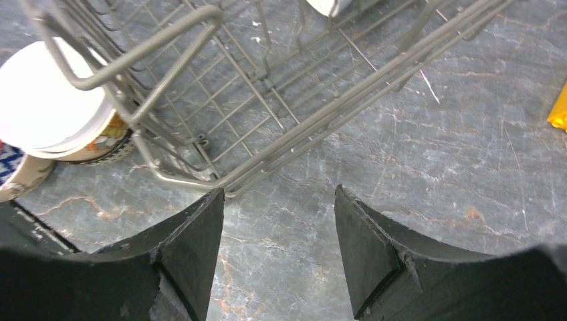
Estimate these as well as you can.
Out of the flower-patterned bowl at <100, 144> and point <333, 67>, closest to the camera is the flower-patterned bowl at <100, 144>.
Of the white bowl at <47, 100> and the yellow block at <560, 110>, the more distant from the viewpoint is the yellow block.
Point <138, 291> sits 61 millimetres from the camera.
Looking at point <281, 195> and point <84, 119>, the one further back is point <281, 195>.
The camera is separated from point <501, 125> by 337 millimetres.
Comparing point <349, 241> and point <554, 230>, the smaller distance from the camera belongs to point <349, 241>.
